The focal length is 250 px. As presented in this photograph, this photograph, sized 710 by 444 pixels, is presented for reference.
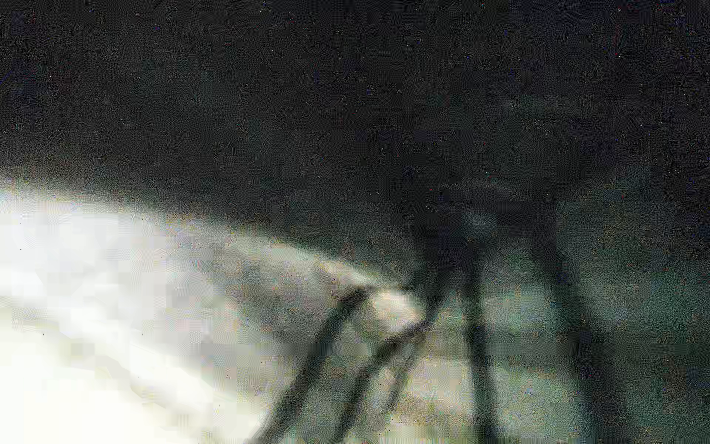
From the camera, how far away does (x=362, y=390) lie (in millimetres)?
71

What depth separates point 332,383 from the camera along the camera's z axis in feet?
0.224

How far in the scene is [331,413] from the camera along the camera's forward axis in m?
0.064

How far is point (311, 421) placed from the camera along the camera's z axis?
62 millimetres

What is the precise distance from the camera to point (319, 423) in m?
0.062

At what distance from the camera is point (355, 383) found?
71mm

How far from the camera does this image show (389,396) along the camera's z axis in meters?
0.054
